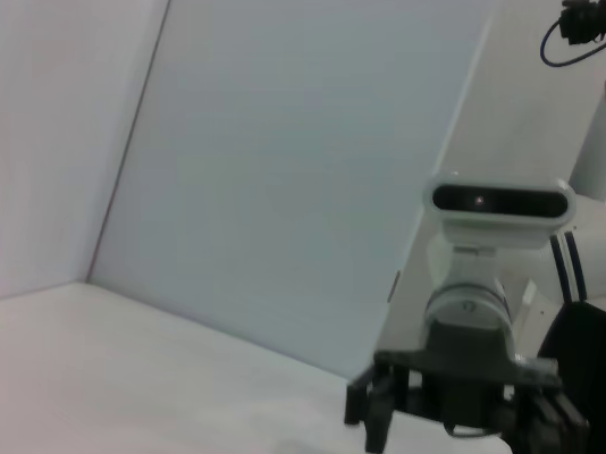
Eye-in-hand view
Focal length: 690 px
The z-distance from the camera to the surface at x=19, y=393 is 56 cm.
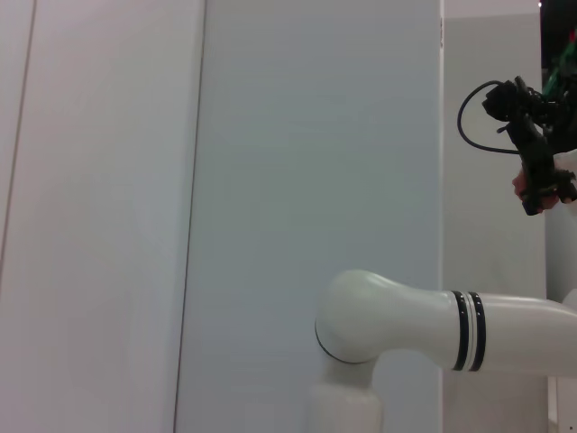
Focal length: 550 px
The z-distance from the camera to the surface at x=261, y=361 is 78 cm.
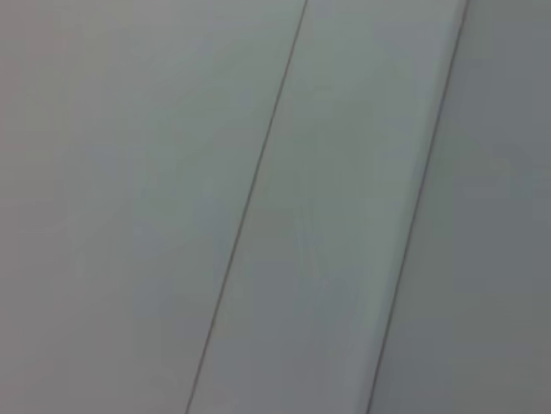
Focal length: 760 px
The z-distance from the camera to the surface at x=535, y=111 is 92 cm.
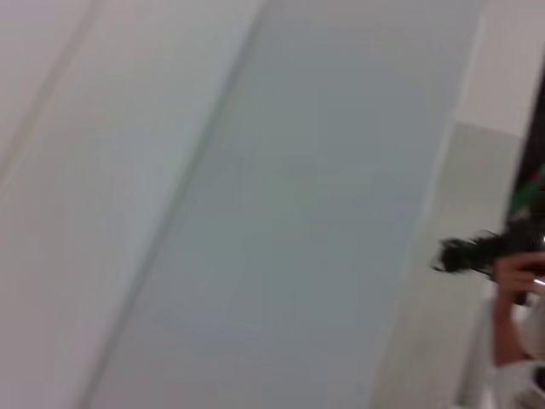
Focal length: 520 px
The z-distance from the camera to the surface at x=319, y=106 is 84 cm.
